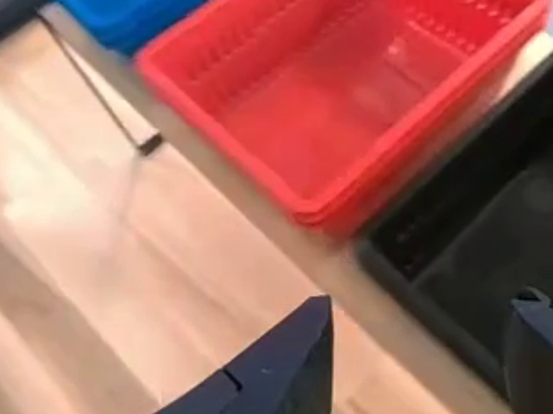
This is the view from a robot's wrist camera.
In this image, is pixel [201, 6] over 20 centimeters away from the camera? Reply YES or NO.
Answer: YES
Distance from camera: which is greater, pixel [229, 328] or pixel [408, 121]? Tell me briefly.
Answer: Depth comparison of pixel [229, 328] and pixel [408, 121]: the farther is pixel [229, 328].
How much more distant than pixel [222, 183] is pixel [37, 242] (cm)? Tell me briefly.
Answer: From the viewpoint, pixel [37, 242] is farther than pixel [222, 183] by approximately 17.8 centimeters.
